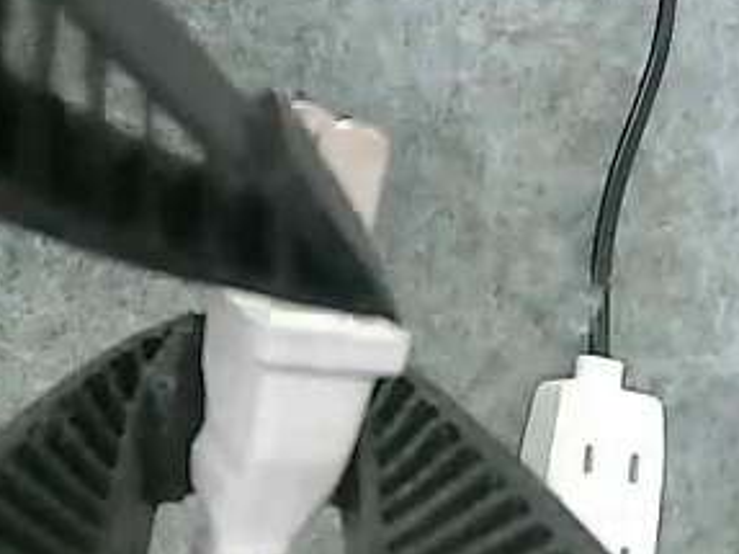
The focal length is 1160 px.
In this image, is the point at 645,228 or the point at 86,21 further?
the point at 645,228

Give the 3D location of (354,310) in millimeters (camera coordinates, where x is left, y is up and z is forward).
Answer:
(1, -3, 89)

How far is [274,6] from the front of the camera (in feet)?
0.92

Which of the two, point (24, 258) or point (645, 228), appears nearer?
point (24, 258)

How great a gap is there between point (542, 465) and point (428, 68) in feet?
0.33

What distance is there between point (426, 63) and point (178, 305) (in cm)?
8.7

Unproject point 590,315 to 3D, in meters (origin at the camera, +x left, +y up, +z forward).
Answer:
(-0.057, -0.010, 0.302)

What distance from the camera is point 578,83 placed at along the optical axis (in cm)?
30.3

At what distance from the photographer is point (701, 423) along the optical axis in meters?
0.31

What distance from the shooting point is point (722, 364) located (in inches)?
12.27

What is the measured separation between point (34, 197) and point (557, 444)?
21.7 centimetres

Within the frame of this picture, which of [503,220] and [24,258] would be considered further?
[503,220]

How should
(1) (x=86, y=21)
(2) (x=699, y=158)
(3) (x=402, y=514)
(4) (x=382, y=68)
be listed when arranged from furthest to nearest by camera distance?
1. (2) (x=699, y=158)
2. (4) (x=382, y=68)
3. (3) (x=402, y=514)
4. (1) (x=86, y=21)

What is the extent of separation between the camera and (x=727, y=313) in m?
0.31

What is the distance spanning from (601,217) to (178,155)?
0.24 metres

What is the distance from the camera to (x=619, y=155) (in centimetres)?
30.3

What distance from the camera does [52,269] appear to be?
0.870ft

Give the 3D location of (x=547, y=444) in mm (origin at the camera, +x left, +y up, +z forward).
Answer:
(-42, -39, 280)

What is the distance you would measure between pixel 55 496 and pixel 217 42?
0.19 meters

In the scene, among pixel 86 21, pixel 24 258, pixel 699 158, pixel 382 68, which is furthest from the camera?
pixel 699 158

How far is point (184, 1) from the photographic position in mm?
274

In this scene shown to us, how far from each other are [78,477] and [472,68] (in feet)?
0.69

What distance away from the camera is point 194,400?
118 millimetres
